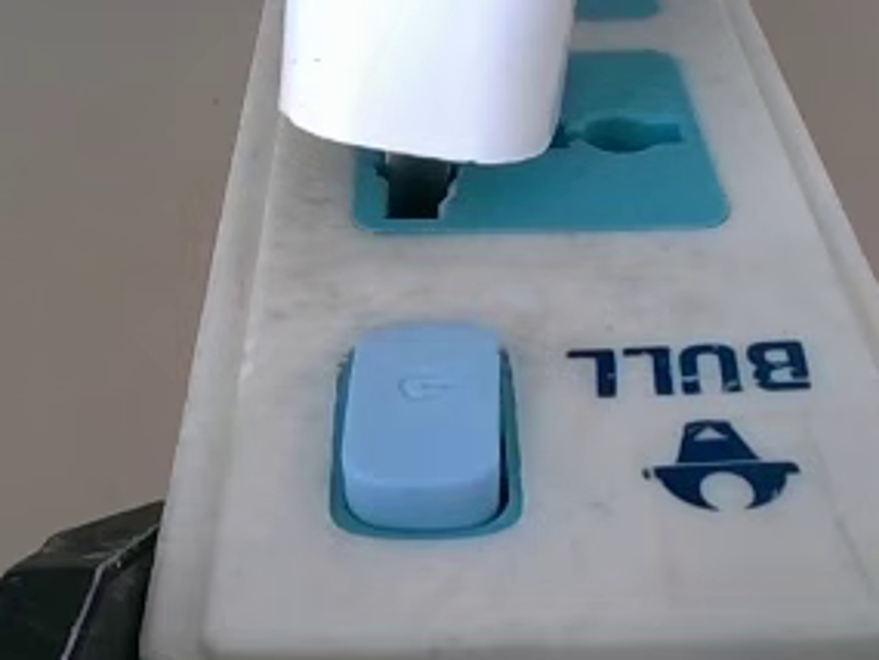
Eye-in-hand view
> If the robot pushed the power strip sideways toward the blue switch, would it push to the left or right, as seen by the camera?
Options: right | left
left
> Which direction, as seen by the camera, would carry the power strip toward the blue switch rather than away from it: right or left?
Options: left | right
left
